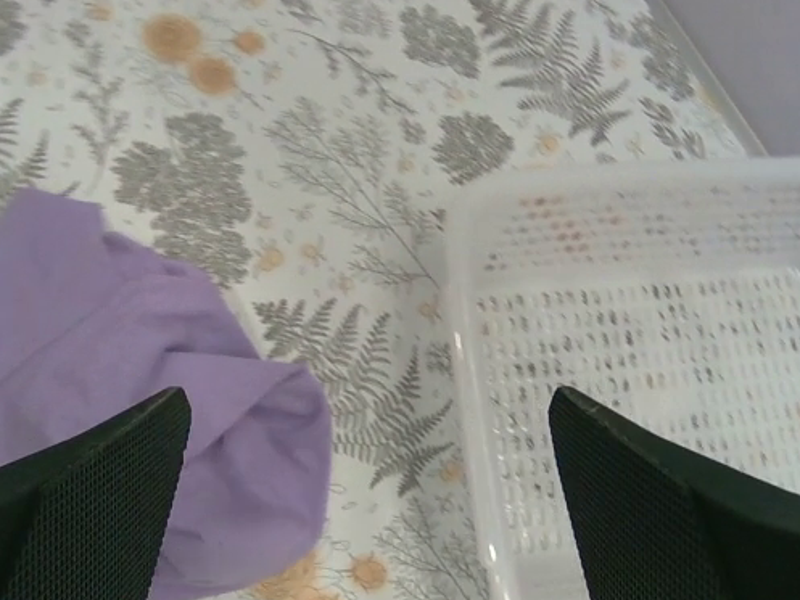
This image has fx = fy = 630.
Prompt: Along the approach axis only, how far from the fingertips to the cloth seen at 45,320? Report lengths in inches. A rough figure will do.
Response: 5 inches.

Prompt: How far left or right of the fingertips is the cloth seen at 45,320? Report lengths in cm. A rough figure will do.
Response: 18 centimeters to the left.

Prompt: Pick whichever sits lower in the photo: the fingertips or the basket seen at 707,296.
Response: The fingertips.

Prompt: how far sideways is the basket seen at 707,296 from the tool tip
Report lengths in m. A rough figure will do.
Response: 0.25 meters to the right.

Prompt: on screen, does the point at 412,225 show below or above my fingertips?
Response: Above.

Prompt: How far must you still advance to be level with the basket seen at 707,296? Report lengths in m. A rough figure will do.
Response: 0.24 meters.

